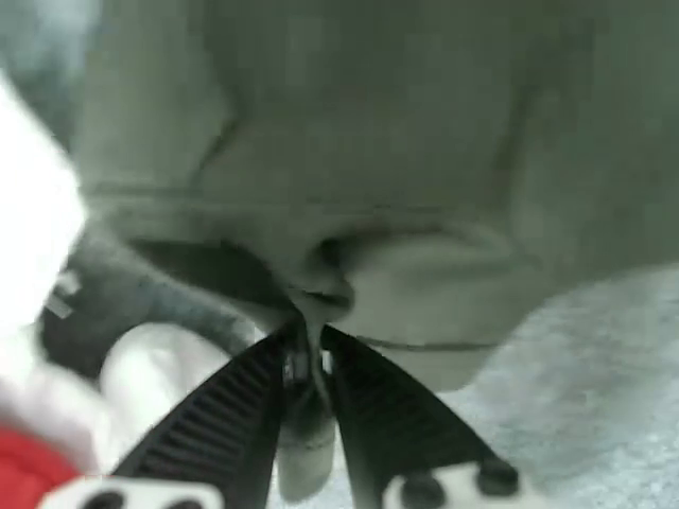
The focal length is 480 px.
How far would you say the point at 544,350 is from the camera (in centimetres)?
16.3

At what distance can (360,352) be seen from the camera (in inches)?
4.62

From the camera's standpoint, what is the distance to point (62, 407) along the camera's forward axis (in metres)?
0.112

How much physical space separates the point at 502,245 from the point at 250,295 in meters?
0.070

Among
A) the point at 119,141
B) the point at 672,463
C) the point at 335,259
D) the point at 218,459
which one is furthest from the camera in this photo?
the point at 672,463

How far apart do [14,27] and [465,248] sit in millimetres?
117

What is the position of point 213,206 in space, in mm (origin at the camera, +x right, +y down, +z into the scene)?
(-31, -12, 120)

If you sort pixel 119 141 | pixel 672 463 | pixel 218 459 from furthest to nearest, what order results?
pixel 672 463 > pixel 119 141 > pixel 218 459

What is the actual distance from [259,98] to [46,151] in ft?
0.146

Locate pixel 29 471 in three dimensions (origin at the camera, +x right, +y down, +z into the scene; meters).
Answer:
(-0.066, 0.046, 0.101)

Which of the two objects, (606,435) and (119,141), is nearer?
(119,141)

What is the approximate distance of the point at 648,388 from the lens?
0.178m

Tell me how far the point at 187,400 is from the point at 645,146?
125mm

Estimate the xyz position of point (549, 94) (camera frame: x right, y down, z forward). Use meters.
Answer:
(0.050, -0.038, 0.115)

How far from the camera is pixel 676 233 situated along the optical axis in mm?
134

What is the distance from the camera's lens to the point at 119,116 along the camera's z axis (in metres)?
0.104

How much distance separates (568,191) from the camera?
0.127 metres

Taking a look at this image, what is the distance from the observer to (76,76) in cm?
10.4

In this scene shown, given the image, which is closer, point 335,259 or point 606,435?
point 335,259

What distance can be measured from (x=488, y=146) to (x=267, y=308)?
0.234 ft

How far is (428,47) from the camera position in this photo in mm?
106

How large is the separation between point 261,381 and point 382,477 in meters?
0.037

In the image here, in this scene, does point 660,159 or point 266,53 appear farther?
point 660,159
